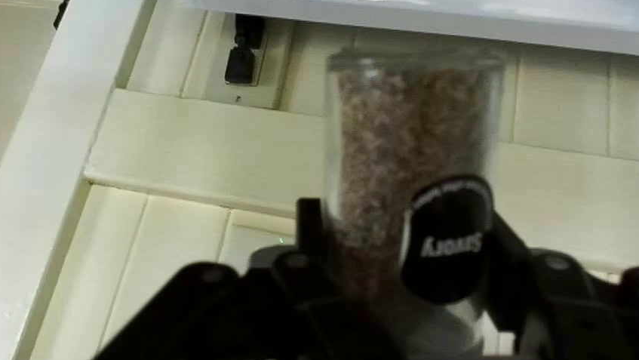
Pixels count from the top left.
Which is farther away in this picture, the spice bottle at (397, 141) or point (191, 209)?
Farther: point (191, 209)
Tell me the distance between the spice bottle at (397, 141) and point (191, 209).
Close to 413 mm.
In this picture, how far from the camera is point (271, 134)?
I'd say 534 mm.
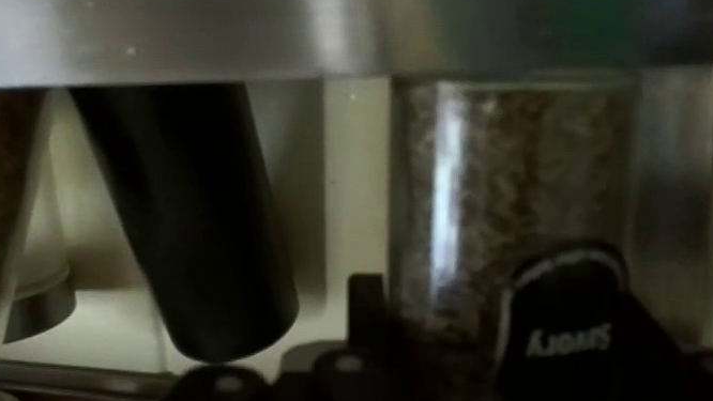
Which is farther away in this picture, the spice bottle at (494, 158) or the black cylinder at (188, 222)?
Farther: the black cylinder
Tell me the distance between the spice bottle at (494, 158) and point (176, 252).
Close to 93 mm.
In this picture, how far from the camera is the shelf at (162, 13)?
I'd say 131 mm.
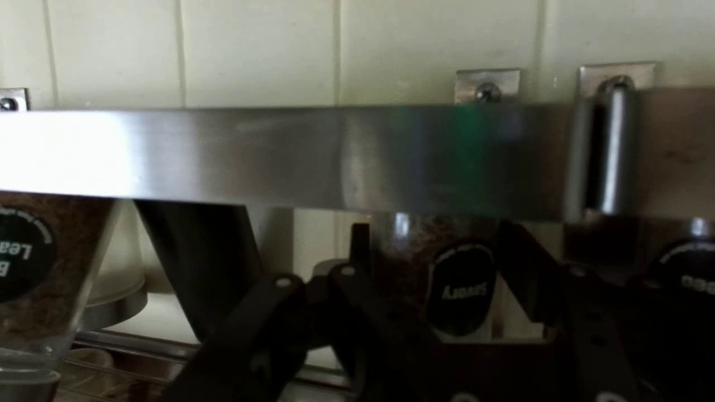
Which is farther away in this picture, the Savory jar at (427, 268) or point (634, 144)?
Farther: the Savory jar at (427, 268)
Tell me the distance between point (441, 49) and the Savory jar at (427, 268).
Close to 91 mm.
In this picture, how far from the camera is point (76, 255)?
I'd say 140 mm.
